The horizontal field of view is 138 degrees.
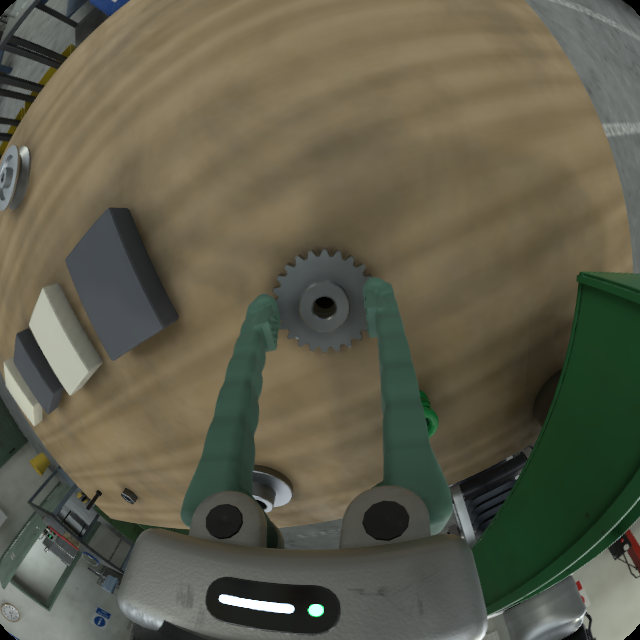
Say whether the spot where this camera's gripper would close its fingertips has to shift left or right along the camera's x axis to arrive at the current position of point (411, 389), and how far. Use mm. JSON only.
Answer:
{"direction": "right", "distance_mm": 28}

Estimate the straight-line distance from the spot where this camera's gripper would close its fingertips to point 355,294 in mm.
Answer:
32

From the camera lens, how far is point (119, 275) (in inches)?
7.04

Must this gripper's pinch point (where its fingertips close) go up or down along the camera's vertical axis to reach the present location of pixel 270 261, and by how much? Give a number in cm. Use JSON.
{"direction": "up", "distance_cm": 3.5}

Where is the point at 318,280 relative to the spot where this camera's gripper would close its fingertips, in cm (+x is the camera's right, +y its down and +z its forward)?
(-0.2, -1.8, 1.4)

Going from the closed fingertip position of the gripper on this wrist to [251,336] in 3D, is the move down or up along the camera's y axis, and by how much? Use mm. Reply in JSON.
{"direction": "down", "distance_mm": 19}

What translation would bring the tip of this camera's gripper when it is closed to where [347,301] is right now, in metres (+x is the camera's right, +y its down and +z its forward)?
(0.018, -0.002, 0.007)

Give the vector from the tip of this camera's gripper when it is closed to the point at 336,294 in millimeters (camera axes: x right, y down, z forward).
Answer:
(11, -7, 6)

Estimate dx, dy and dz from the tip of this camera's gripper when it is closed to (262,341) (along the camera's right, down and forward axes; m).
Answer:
(-0.031, 0.022, -0.034)

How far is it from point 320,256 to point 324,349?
0.071 meters

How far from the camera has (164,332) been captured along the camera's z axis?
0.741 feet

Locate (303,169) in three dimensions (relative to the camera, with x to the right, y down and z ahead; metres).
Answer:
(-0.012, -0.113, 0.178)

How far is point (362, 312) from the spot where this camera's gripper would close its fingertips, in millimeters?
38

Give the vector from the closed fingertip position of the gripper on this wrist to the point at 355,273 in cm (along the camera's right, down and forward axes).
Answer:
(2.5, -2.3, 1.2)

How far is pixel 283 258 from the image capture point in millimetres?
200

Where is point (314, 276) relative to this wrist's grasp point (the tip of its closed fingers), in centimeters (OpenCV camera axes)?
(-0.4, -2.1, 1.5)

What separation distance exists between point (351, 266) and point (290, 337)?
7.1cm

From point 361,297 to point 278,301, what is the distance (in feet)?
0.200

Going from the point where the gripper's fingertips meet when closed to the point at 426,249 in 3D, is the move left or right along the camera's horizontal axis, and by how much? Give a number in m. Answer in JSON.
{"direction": "right", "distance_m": 0.083}

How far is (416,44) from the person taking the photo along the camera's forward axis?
131mm
